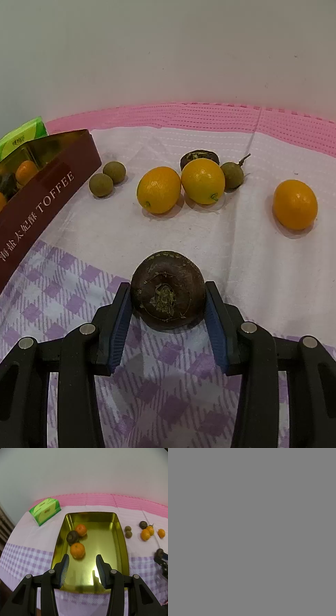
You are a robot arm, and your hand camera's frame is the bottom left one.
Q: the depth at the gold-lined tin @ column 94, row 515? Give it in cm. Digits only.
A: 27
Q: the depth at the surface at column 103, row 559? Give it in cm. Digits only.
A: 21
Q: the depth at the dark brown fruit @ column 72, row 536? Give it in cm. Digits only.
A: 23
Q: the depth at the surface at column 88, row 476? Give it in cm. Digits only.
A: 37
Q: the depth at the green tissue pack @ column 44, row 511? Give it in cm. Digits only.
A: 30
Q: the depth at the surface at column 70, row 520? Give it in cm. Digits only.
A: 29
